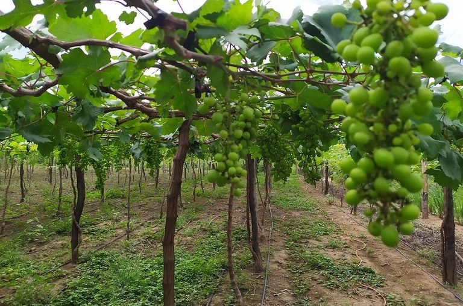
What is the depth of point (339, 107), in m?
0.811
